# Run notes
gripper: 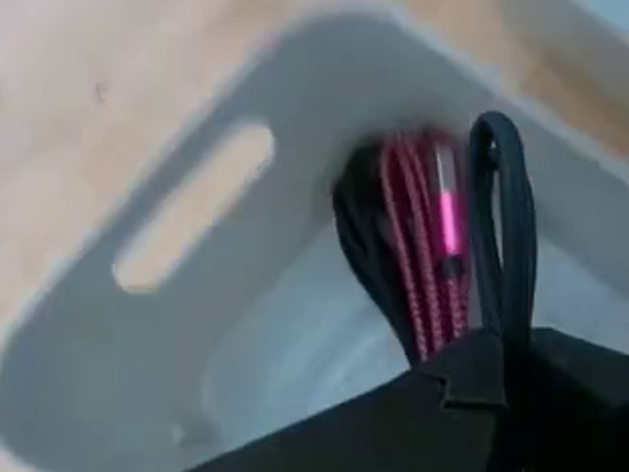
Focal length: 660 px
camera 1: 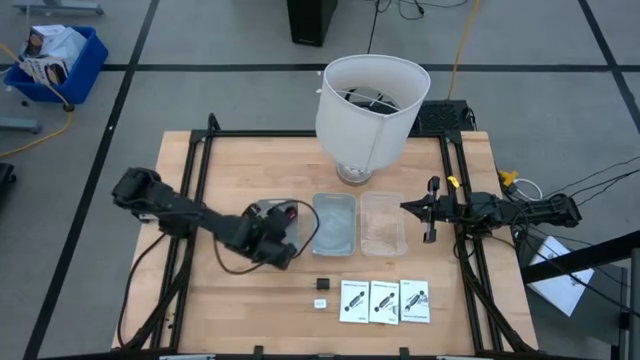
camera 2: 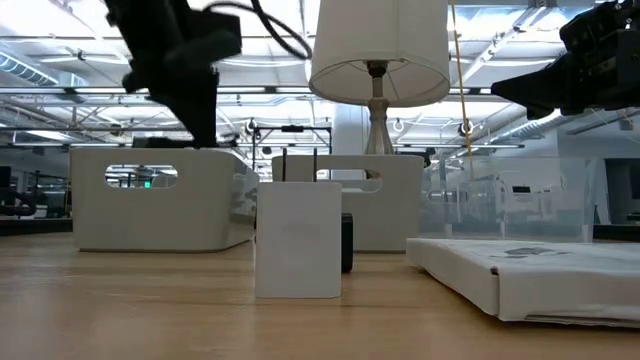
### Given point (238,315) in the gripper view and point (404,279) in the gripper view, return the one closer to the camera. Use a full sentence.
Point (238,315) in the gripper view and point (404,279) in the gripper view differ in depth, and the closer of them is point (404,279) in the gripper view.

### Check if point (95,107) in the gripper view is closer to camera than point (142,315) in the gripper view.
No

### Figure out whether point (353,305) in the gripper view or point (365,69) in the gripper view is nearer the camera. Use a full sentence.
Between point (365,69) in the gripper view and point (353,305) in the gripper view, the lens is nearest to point (365,69) in the gripper view.

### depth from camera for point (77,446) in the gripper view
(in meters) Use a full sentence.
As far as I can tell, point (77,446) in the gripper view is 0.197 m from the camera.

